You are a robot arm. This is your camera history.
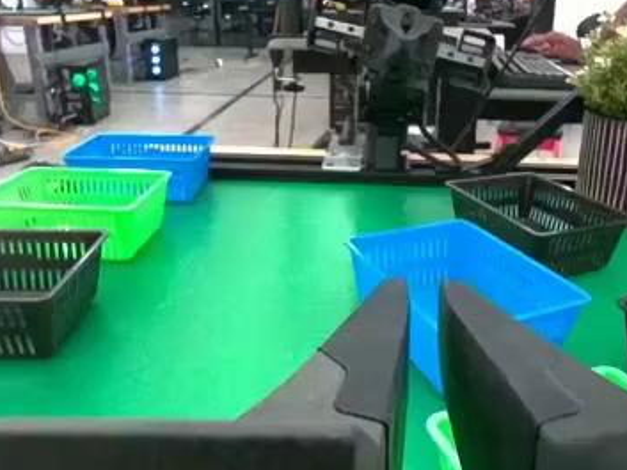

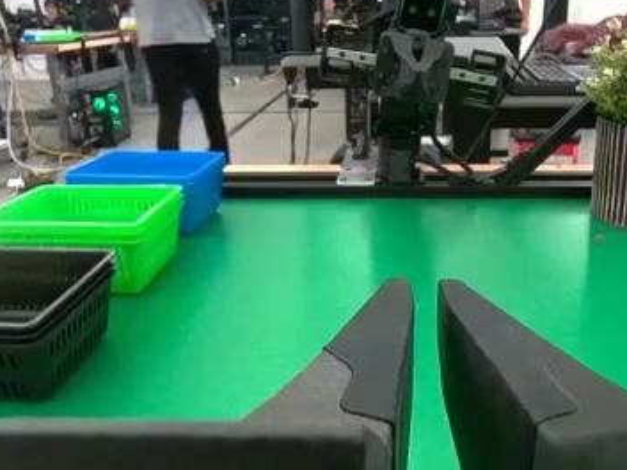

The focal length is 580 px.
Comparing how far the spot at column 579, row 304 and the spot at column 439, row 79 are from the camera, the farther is the spot at column 439, row 79.
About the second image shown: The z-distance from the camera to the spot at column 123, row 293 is 53.5 cm.
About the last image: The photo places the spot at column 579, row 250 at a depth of 55.8 cm.
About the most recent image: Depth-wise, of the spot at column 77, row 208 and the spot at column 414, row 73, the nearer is the spot at column 414, row 73.
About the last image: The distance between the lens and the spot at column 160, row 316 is 49.4 cm.
